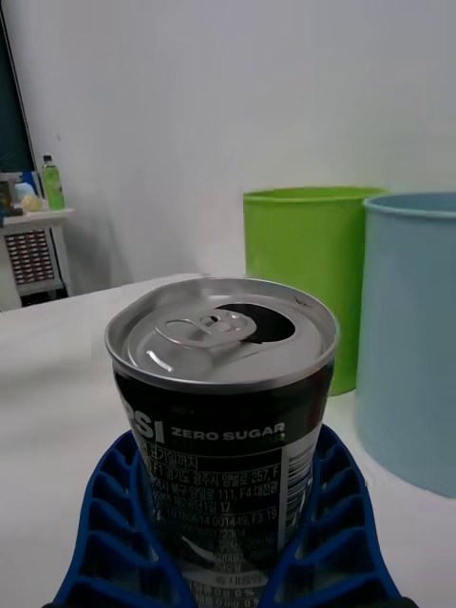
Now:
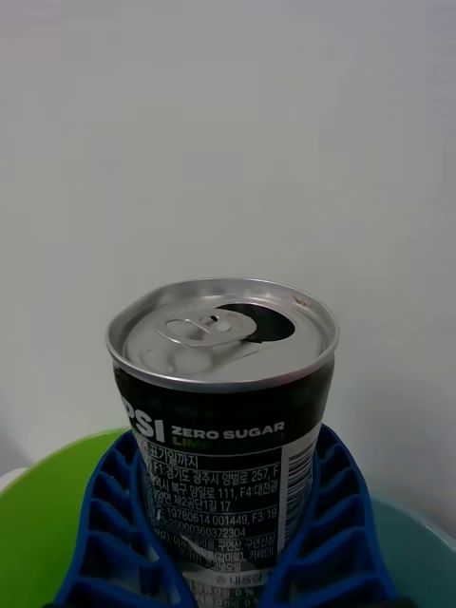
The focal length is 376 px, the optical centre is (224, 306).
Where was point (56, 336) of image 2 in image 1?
[288, 130]
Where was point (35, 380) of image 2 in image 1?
[245, 180]
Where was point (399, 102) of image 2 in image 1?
out of view
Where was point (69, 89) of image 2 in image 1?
out of view
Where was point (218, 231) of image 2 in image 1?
out of view
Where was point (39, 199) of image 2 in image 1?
[330, 1]
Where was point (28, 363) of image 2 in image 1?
[245, 165]
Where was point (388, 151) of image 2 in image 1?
out of view
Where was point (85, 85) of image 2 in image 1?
out of view
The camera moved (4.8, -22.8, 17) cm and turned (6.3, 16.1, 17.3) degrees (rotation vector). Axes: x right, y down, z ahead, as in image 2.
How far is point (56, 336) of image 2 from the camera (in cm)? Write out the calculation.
In image 1: (288, 130)
Lens distortion: small
Without the rotation = (288, 130) rotated by (-6.3, -16.1, -17.3) degrees = (135, 181)
Shift in y = 181 − 336 = -155 px
Pixels from centre = 181 − 306 = -125 px
Depth = (focal length × move down − pixels from centre × move ahead) ÷ shift = (376 × (-22.8) − (-125) × 17) ÷ (-155) = (-8572.8 − (-2125)) ÷ (-155) = -6447.8 ÷ (-155) = 41.6 cm
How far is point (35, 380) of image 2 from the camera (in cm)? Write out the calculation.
In image 1: (245, 180)
Lens distortion: small
Without the rotation = (245, 180) rotated by (-6.3, -16.1, -17.3) degrees = (107, 236)
Shift in y = 236 − 380 = -144 px
Pixels from centre = 236 − 306 = -70 px
Depth = (focal length × move down − pixels from centre × move ahead) ÷ shift = (376 × (-22.8) − (-70) × 17) ÷ (-144) = (-8572.8 − (-1190)) ÷ (-144) = -7382.8 ÷ (-144) = 51.3 cm
